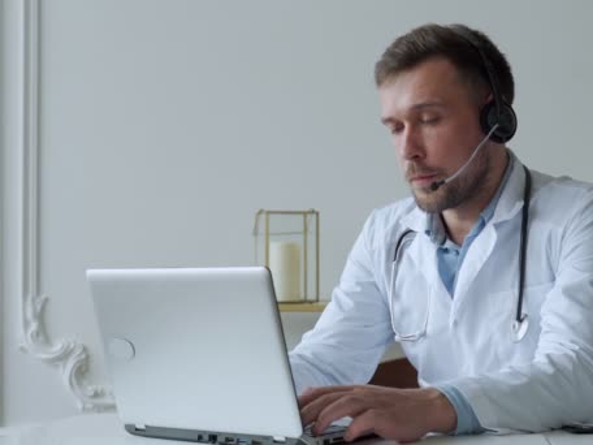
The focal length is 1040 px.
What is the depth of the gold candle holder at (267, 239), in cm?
307.2
